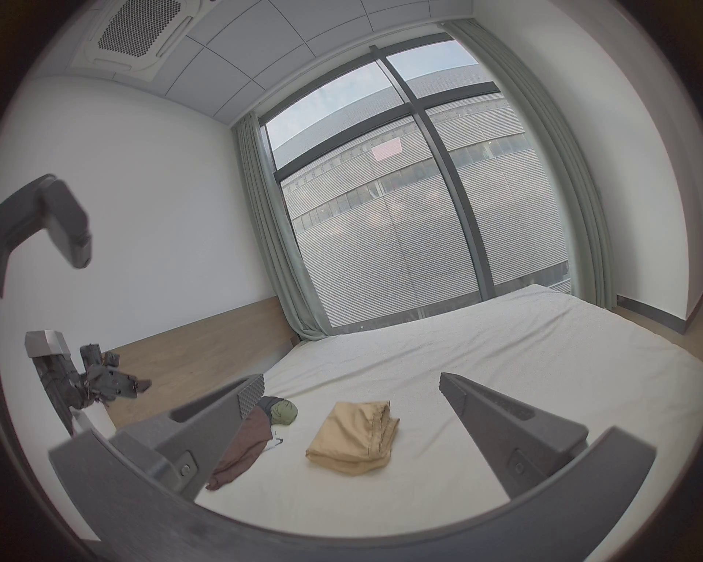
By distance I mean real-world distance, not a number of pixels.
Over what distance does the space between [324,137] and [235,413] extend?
2.008 metres

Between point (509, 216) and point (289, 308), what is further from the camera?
point (289, 308)

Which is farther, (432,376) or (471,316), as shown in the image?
(471,316)

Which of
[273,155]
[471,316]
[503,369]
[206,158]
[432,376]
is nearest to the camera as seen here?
[503,369]

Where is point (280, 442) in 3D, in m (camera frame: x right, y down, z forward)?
(-0.243, 0.552, 0.507)

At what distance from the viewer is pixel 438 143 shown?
3.640ft

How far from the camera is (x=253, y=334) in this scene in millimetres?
1253

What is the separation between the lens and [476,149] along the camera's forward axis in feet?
3.499

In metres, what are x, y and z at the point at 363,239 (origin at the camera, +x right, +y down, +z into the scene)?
(0.103, -0.339, 1.526)

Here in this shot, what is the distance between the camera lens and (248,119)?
1538mm

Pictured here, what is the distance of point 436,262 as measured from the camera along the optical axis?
1.374m

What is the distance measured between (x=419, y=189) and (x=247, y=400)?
1592 mm

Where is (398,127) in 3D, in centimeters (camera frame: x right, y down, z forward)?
(40.2, -129.8, 131.1)

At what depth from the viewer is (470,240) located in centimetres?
120.7

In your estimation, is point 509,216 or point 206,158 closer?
point 509,216

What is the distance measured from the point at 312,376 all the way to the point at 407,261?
1051mm

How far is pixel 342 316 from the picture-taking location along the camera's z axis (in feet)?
5.417

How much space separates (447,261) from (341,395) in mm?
1181

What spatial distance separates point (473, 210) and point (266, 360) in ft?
6.025

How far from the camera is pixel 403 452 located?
37.0 centimetres

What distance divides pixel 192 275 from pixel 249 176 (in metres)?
1.112

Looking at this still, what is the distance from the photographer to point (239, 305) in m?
1.272

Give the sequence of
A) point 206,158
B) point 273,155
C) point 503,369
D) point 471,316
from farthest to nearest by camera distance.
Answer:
point 273,155 > point 206,158 > point 471,316 > point 503,369
